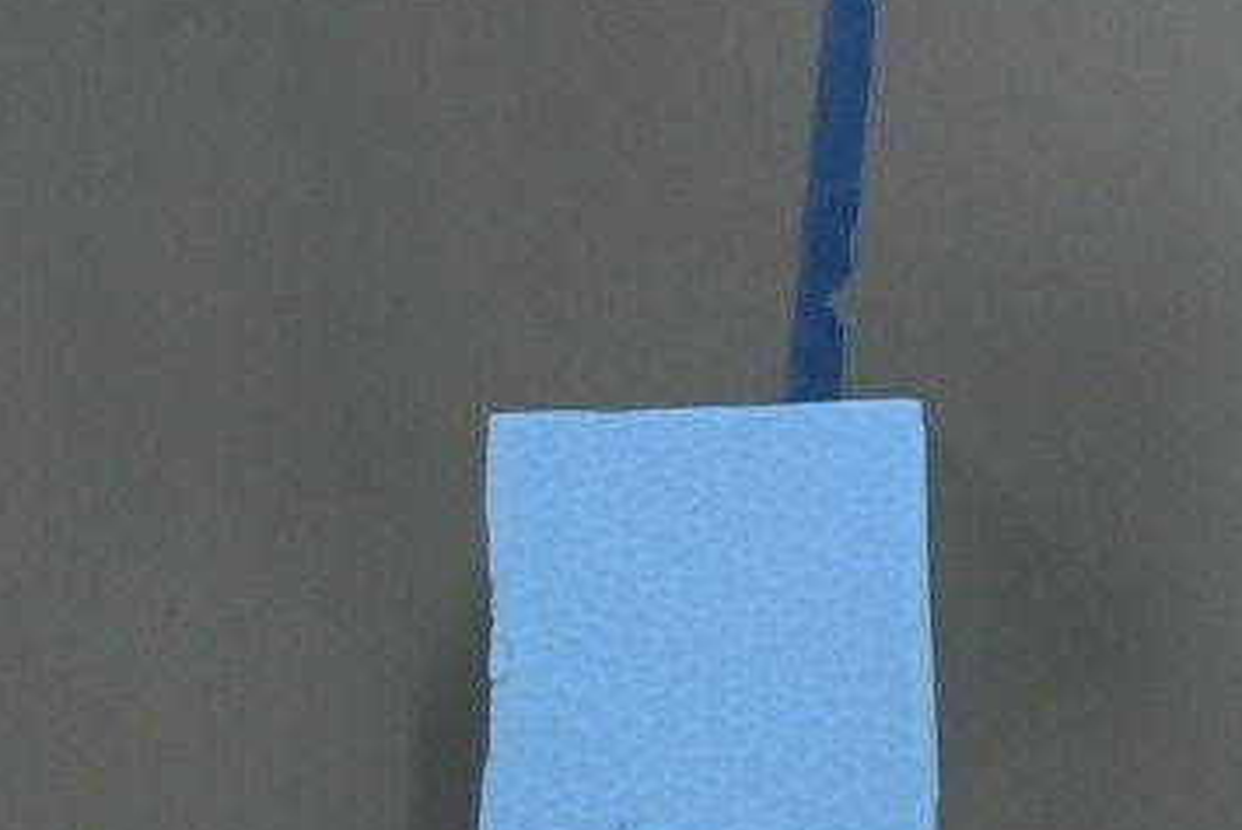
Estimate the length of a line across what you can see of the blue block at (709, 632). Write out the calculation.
True span ≈ 6.3 cm
Endpoints: (495, 632), (928, 632)
Apparent span = 928 - 495 = 433 px
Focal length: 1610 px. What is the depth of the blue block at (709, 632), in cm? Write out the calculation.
Depth = focal length · true span / apparent span = 1610 · 6.3 / 433 = 23.4 cm
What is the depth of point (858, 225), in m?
0.29
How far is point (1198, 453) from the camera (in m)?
0.28
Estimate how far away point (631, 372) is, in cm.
28.5
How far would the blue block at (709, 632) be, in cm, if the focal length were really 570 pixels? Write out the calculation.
Depth = focal length · true span / apparent span = 570 · 6.3 / 433 = 8.3 cm
